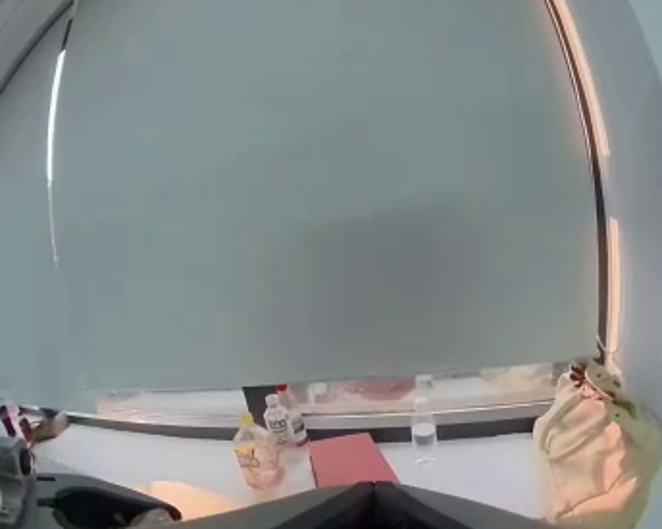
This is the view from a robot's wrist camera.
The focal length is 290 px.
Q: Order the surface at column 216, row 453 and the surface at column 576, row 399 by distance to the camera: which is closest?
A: The surface at column 576, row 399
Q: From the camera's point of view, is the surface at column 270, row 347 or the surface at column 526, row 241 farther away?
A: The surface at column 270, row 347
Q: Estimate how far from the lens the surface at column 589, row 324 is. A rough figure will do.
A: Around 50 cm
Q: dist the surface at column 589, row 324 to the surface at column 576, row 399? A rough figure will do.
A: Around 18 cm
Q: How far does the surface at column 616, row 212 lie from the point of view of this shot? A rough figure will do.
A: Around 47 cm
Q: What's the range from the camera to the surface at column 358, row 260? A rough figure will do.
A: Around 64 cm
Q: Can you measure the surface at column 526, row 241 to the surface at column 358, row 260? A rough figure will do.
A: Around 37 cm
